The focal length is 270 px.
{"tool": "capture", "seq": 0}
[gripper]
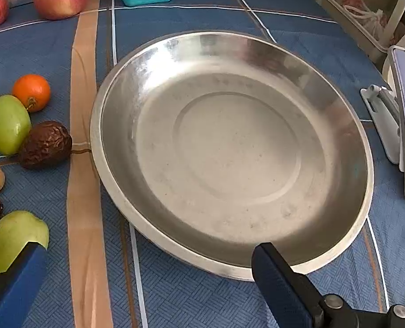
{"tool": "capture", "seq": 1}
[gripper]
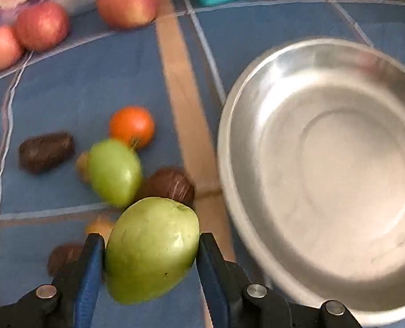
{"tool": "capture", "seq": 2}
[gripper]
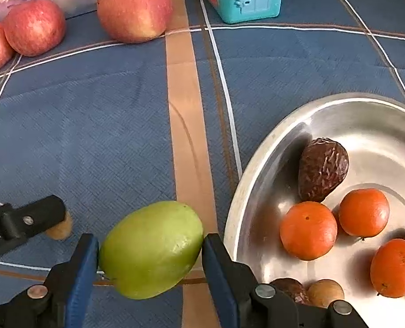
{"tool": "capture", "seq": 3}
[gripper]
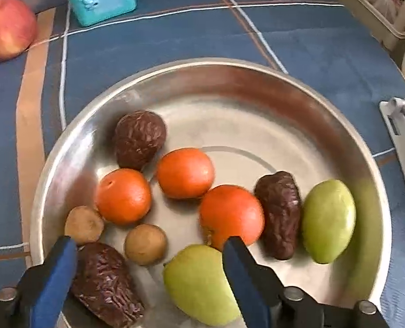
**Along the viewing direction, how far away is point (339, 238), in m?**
Approximately 0.146 m

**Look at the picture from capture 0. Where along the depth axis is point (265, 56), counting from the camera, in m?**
Approximately 0.263 m

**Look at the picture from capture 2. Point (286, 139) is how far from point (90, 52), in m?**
Approximately 0.212 m

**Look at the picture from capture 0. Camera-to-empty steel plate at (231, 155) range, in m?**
Approximately 0.220 m

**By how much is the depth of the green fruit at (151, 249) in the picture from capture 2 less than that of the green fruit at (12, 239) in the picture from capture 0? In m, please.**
0.024 m

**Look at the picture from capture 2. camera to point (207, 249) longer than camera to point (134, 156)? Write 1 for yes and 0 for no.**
0

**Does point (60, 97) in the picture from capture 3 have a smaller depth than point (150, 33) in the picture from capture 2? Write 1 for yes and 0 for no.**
1

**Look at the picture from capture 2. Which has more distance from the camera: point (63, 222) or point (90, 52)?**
Point (90, 52)

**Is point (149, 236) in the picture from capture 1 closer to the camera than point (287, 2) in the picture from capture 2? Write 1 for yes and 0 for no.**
1

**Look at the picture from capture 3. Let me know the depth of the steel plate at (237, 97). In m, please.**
Approximately 0.206 m

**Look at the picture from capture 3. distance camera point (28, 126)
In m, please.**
Approximately 0.191 m

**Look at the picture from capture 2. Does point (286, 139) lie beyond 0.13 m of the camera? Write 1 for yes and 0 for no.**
1

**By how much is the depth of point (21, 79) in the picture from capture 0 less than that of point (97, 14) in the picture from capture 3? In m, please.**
0.060 m

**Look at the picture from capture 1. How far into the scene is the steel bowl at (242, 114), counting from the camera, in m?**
Approximately 0.199 m

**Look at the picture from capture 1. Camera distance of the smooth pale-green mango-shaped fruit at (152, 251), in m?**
Approximately 0.105 m

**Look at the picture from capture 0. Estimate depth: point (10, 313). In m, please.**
Approximately 0.059 m

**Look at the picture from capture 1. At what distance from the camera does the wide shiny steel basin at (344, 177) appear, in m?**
Approximately 0.196 m

